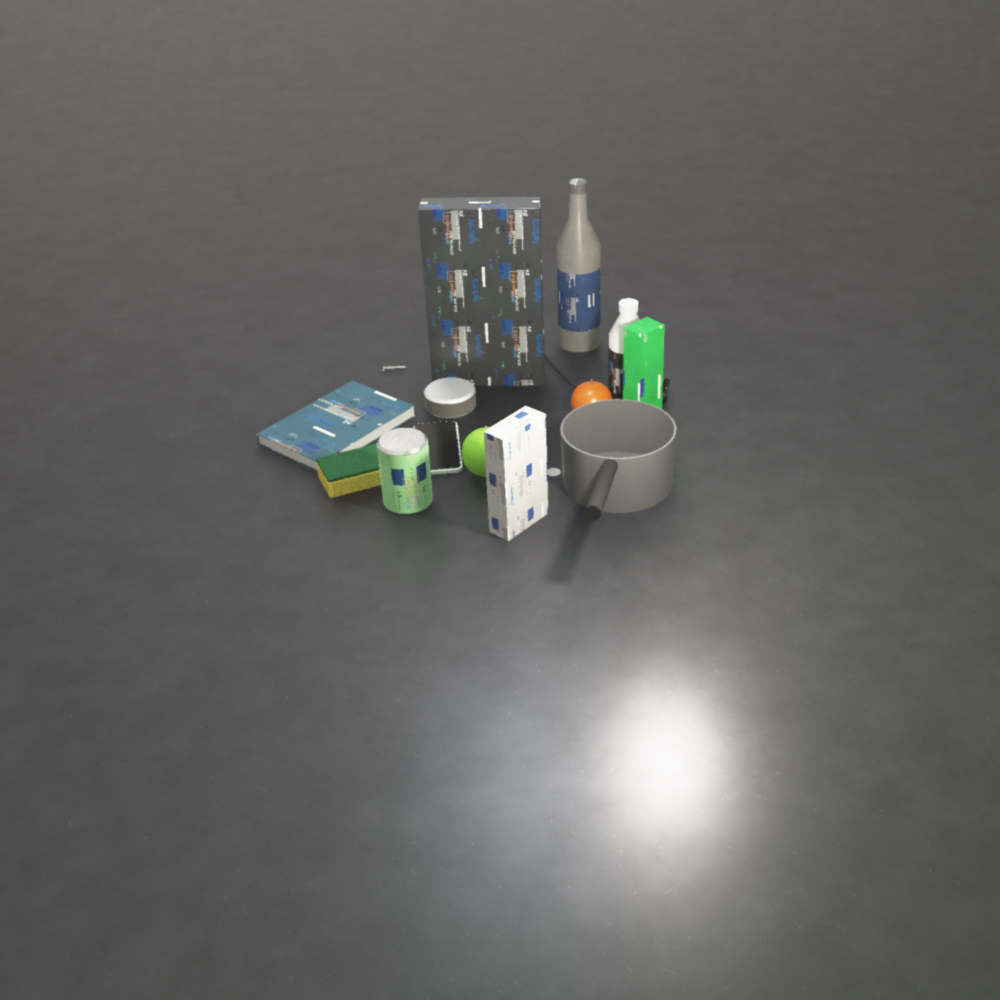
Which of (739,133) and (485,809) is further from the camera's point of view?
(739,133)

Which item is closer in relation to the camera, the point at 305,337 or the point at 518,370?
the point at 518,370

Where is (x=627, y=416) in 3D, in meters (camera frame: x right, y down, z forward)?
(0.195, -0.128, 1.976)

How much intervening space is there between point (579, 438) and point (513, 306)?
287 millimetres

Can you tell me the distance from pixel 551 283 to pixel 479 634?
1067mm

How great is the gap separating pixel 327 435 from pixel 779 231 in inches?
46.03

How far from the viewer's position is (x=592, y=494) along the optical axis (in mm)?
1719

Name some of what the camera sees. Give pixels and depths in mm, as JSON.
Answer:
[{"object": "bottle", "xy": [578, 276], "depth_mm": 2217}, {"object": "can", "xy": [450, 398], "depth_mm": 2111}]

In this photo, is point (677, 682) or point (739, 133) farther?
point (739, 133)

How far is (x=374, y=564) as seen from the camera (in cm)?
180.4

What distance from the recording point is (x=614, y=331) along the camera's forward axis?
2050mm

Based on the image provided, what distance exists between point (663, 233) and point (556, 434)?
0.836m

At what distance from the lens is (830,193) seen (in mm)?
2867

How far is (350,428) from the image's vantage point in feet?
6.816

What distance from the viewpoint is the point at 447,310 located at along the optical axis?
7.014 feet

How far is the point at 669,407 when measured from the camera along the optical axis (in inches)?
83.68

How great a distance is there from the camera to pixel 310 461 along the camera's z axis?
2.015 m

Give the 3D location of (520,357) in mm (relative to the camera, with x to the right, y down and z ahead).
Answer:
(35, -241, 2176)
